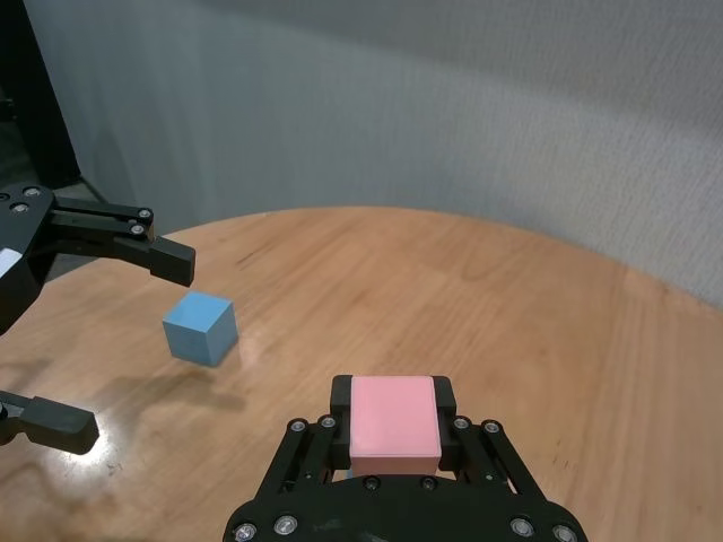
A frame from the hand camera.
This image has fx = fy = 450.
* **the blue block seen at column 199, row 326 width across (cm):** 4.7
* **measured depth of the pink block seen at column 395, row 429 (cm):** 14.0
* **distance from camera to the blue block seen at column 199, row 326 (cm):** 25.5
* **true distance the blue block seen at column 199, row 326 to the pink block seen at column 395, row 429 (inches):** 6.1
